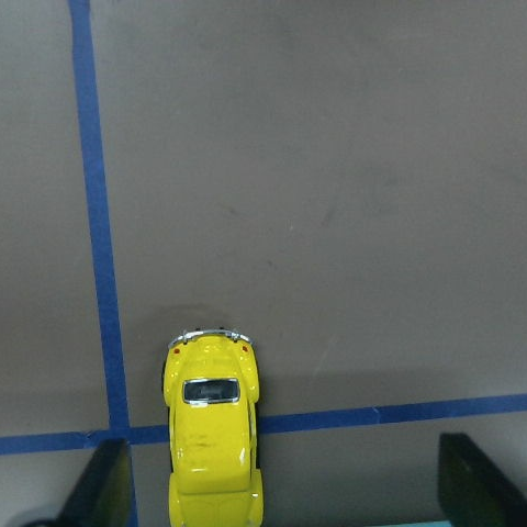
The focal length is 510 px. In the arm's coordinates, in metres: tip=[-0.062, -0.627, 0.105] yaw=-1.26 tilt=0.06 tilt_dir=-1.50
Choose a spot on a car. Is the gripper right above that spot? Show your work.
Car: at (210, 372)
Going straight down, the gripper lands at: (257, 363)
Gap right in the image ≈ -0.023 m
Gap up in the image ≈ -0.001 m
Image right, in the arm's axes = (cos(yaw), sin(yaw)) = (cos(-1.26), sin(-1.26)) = (0.306, -0.952)
Image up, in the arm's axes = (-sin(yaw), cos(yaw)) = (0.952, 0.306)
Move = gap right * image right + gap up * image up = -0.023 * (0.306, -0.952) + (-0.001) * (0.952, 0.306) = (-0.008, 0.022) m
Target = tip + move = (-0.062, -0.627) + (-0.008, 0.022) = (-0.070, -0.605) m
Length of the move = sqrt((-0.008)^2 + 0.022^2) = 0.023 m
Lined up (within 0.02 m)? 0.023 >= 0.02, so no
